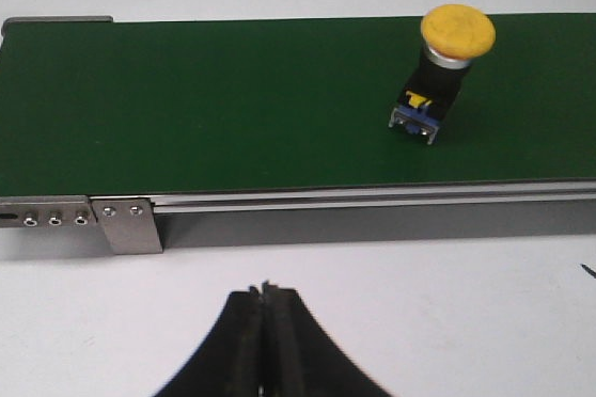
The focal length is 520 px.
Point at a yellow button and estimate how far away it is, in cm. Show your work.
Position in the image: (458, 31)
Edge pixels: (422, 32), (495, 32)
Apparent span = 495 − 422 = 73 px
Actual span ≈ 3.7 cm
Distance = focal length × actual span ÷ apparent span = 520 × 3.7 ÷ 73 = 26.4 cm
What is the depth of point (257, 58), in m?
0.366
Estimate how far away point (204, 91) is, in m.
0.349
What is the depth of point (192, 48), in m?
0.370
